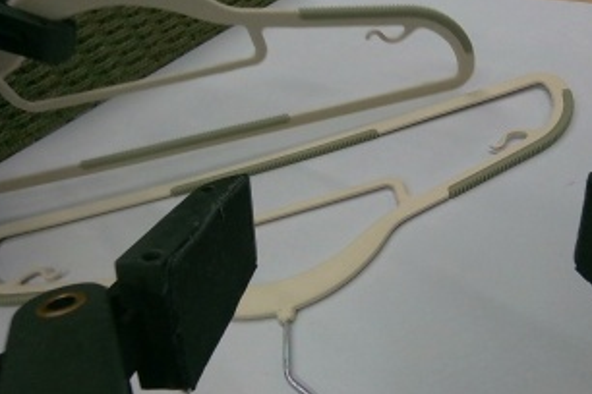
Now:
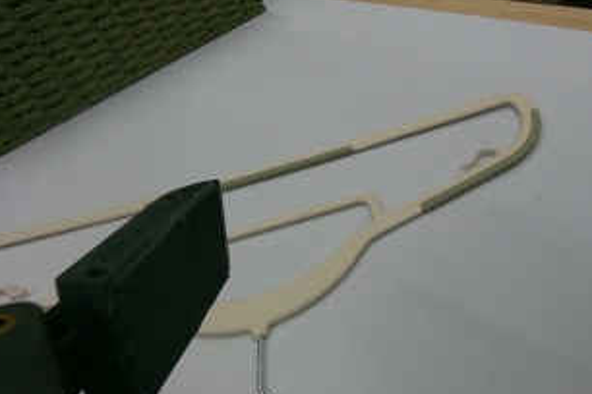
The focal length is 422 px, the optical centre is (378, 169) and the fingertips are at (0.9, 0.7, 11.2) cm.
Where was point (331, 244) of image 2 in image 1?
[357, 228]
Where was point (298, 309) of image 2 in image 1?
[324, 294]
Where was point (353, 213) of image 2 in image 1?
[378, 197]
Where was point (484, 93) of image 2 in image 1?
[514, 73]
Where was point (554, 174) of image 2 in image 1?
[587, 157]
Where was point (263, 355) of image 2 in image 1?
[290, 339]
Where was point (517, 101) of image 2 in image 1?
[548, 81]
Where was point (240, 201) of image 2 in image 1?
[266, 186]
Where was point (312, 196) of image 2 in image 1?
[337, 180]
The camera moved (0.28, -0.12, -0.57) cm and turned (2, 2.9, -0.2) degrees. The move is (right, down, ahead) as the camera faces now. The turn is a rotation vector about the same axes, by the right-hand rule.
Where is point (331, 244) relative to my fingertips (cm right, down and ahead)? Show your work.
Same point in image 1: (357, 228)
Lens distortion: small
Without the rotation = (357, 228) rotated by (-2, -2.9, 0.2) degrees = (335, 243)
Shift in x = 335 - 331 = 4 px, too small to triangulate
Depth by eye ≈ 24.1 cm
Right of the camera = (x - centre x) × depth / focal length = (331 - 378) × 24.1 / 422 = -2.7 cm
Down from the camera = (y - centre y) × depth / focal length = (244 - 169) × 24.1 / 422 = 4.3 cm
Offset = (right, down, depth) - fingertips = (-2.7, 4.3, 24.1) - (0.9, 0.7, 11.2) = (-3.6, 3.6, 12.9) cm
Between the fingers? no
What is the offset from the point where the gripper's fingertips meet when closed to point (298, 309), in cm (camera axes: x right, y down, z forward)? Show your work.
Same point in image 1: (324, 294)
Lens distortion: small
Without the rotation = (324, 294) rotated by (-2, -2.9, 0.2) degrees = (301, 311)
Shift in x = 301 - 298 = 3 px, too small to triangulate
Depth by eye ≈ 21.0 cm
Right of the camera = (x - centre x) × depth / focal length = (298 - 378) × 21.0 / 422 = -4.0 cm
Down from the camera = (y - centre y) × depth / focal length = (309 - 169) × 21.0 / 422 = 7.0 cm
Offset = (right, down, depth) - fingertips = (-4.0, 7.0, 21.0) - (0.9, 0.7, 11.2) = (-4.9, 6.3, 9.8) cm
Between the fingers? no
